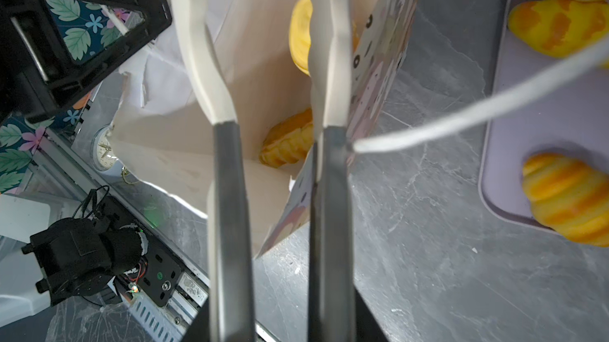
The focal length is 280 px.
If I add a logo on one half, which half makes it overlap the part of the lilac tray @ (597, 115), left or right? right
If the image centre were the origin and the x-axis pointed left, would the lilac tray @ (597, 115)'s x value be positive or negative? negative
